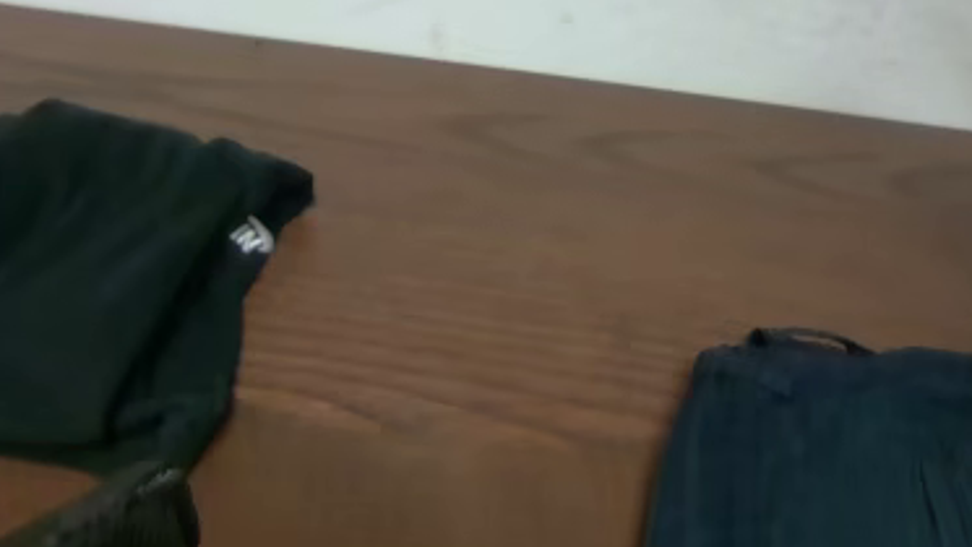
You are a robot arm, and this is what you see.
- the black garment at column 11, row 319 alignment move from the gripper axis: Left: 21.0 centimetres; down: 9.7 centimetres.
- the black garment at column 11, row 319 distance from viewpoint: 30.1 centimetres.
